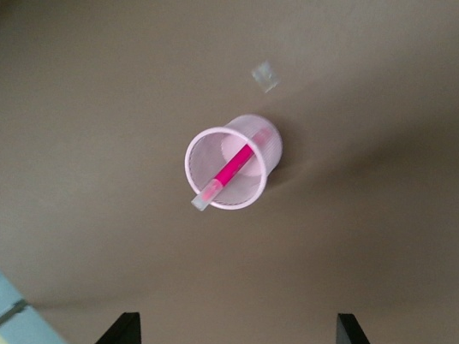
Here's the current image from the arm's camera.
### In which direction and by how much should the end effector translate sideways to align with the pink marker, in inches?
0.9 inches left

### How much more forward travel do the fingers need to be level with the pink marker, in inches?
7.4 inches

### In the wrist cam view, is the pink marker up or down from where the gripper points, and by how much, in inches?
2.9 inches up

